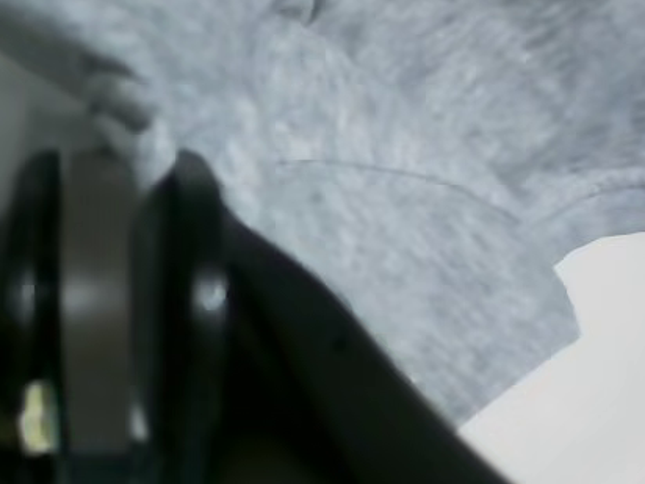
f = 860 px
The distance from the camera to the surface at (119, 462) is 0.091 meters.
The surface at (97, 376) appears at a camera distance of 0.089 meters.
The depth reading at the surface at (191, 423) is 0.093 meters.
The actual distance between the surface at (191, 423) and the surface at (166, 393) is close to 0.005 meters.
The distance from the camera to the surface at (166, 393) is 0.094 meters.
